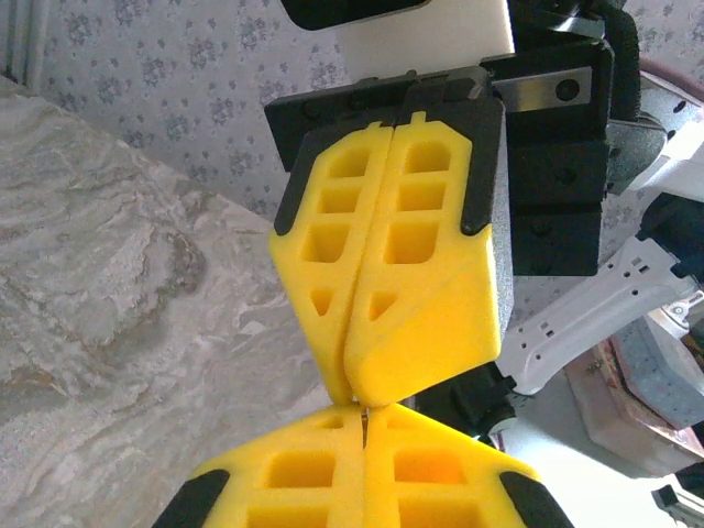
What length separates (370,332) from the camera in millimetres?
79

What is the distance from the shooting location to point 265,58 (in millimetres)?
635

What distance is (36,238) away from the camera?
1.514 ft

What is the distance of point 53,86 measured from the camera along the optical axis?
691 millimetres

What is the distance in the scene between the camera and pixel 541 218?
13.1 centimetres

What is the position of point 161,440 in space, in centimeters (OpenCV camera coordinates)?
(-17.5, 15.7, 38.2)

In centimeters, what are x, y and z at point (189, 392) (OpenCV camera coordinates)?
(-16.7, 12.7, 42.9)

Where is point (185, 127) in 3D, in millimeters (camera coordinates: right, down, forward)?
(-283, -226, 705)

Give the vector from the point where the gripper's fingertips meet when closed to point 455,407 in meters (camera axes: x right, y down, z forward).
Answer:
(0.115, 0.134, 0.416)

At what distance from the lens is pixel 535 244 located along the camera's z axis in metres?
0.137

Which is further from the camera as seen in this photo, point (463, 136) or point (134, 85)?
point (134, 85)

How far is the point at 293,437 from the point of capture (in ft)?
0.243

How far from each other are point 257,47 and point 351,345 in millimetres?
658

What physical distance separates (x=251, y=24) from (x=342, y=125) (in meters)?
0.601

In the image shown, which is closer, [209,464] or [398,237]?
[209,464]

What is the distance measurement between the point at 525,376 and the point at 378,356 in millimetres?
429

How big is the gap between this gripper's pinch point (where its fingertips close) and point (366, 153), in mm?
64

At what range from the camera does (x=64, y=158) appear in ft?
1.859

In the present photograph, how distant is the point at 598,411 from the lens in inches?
29.52

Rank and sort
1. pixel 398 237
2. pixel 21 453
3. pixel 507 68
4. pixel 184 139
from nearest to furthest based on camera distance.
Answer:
1. pixel 398 237
2. pixel 507 68
3. pixel 21 453
4. pixel 184 139

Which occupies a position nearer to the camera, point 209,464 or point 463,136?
point 209,464

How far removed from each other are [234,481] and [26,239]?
51.9cm

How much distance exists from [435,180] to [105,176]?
617 mm

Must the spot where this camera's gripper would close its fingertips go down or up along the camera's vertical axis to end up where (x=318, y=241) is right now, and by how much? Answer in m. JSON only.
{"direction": "up", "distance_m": 0.040}

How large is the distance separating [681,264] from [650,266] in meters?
0.023

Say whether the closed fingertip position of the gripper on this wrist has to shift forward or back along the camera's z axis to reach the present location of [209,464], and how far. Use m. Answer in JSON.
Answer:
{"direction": "back", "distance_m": 0.026}

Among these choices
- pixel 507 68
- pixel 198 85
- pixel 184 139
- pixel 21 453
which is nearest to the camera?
pixel 507 68
